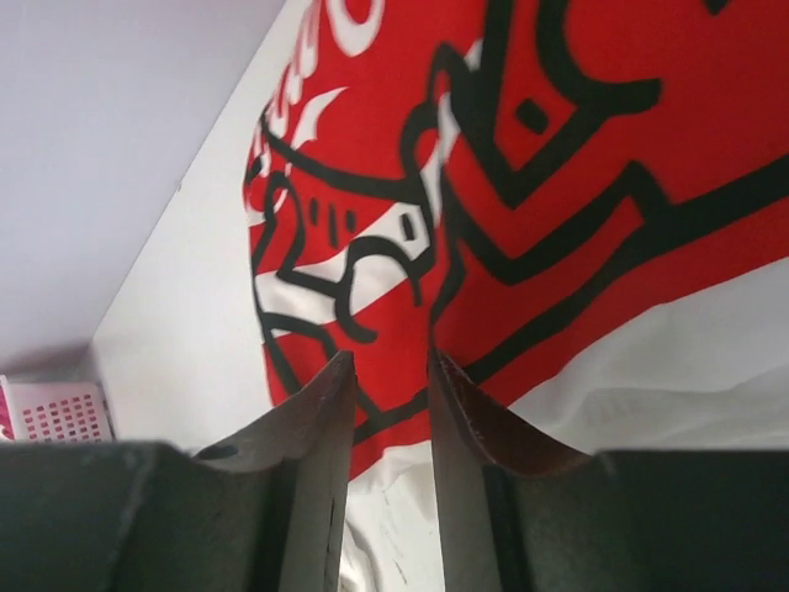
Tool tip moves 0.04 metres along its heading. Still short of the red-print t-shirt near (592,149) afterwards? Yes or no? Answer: No
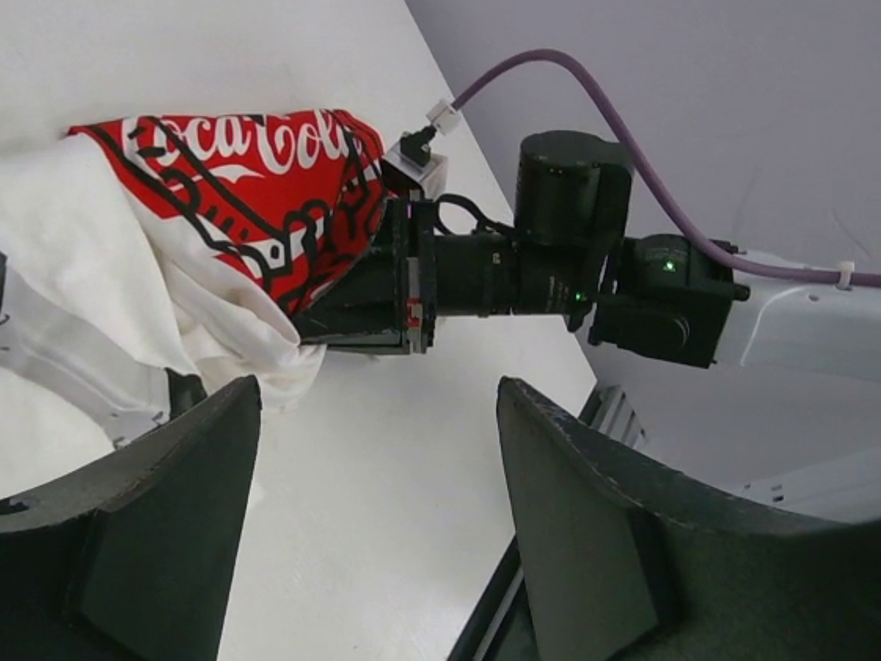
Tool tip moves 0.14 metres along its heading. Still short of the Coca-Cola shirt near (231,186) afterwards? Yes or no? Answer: Yes
